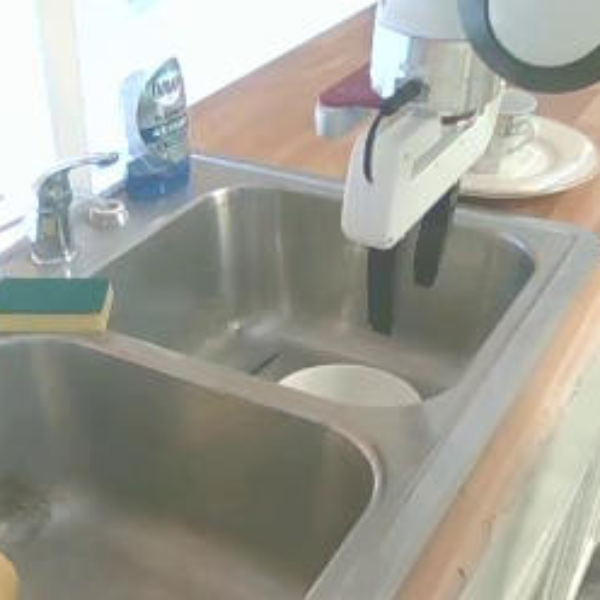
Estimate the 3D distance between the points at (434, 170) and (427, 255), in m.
0.124
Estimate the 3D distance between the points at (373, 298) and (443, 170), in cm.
10.5
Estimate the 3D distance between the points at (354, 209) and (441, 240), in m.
0.163
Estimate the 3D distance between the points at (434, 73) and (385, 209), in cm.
9.2
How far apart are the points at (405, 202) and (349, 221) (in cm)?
3.9
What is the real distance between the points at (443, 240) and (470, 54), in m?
0.186
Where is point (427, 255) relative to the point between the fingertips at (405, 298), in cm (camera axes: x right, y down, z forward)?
2.1, -3.6, 1.7
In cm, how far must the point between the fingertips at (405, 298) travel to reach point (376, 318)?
4.9
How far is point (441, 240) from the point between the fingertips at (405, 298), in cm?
5.5
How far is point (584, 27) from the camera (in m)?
0.474
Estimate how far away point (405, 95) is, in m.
0.607
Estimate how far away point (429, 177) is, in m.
0.655
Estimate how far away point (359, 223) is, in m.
0.623
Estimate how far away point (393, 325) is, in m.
0.714
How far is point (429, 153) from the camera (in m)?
0.647
